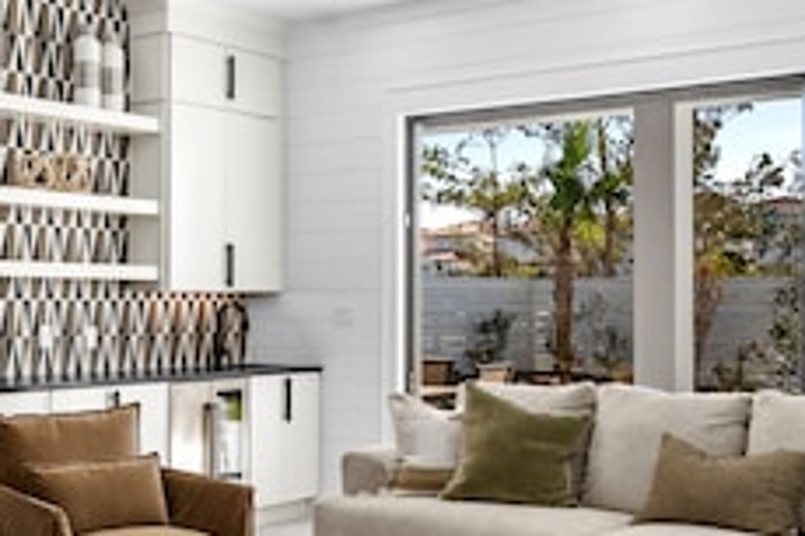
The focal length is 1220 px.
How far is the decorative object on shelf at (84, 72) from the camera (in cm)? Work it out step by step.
Edge pixels: (86, 26), (86, 106)
Physical size ≈ 40.8 cm
Size in the image = 106 − 26 = 80 px
Depth = focal length × physical size / size in the image = 1220 × 40.8 / 80 = 622.2 cm
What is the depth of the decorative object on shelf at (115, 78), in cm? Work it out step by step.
Edge pixels: (114, 36), (114, 111)
Physical size ≈ 39.0 cm
Size in the image = 111 − 36 = 75 px
Depth = focal length × physical size / size in the image = 1220 × 39.0 / 75 = 634.4 cm
